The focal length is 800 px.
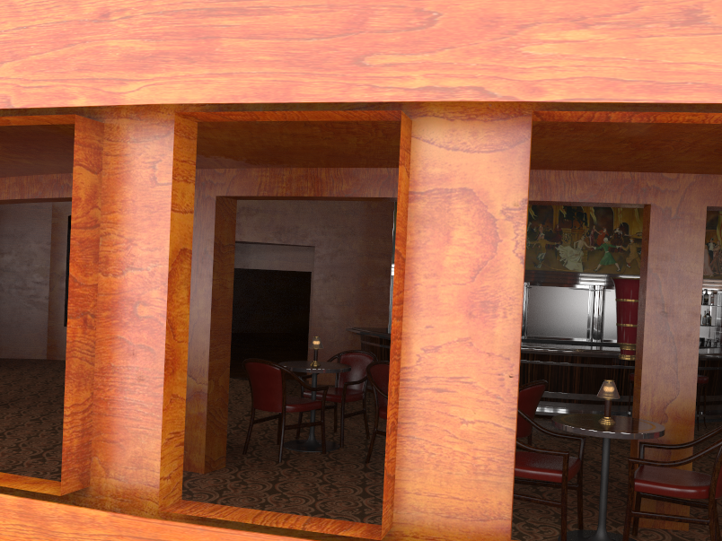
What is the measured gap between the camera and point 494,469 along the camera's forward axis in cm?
271

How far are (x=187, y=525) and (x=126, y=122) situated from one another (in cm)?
155

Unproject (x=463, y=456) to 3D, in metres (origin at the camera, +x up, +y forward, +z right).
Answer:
(-0.65, 2.73, 0.36)

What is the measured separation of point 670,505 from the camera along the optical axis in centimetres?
490

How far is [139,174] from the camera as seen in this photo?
3.14 m

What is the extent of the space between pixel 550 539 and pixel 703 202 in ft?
7.50

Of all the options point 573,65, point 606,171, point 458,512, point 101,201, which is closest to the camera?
point 573,65

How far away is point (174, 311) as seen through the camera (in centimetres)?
295

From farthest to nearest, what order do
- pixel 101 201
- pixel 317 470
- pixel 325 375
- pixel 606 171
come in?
pixel 325 375 → pixel 317 470 → pixel 606 171 → pixel 101 201

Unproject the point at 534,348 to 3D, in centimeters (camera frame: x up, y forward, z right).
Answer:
(-112, 1133, 250)

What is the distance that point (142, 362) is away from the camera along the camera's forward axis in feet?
10.2

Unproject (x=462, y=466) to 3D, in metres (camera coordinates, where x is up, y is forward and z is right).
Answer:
(-0.68, 2.73, 0.35)

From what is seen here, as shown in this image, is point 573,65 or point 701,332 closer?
point 573,65

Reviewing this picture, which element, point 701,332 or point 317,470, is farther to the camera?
point 701,332

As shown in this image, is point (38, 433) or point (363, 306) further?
point (363, 306)

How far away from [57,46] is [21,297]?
10659 mm

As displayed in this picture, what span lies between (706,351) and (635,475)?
8.48 metres

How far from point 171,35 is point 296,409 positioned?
4.11 m

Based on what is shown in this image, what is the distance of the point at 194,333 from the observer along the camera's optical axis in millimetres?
5961

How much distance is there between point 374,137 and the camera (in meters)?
4.29

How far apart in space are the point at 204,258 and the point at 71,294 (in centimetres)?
289

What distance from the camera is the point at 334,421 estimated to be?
25.0 ft

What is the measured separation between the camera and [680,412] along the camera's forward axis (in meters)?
4.90
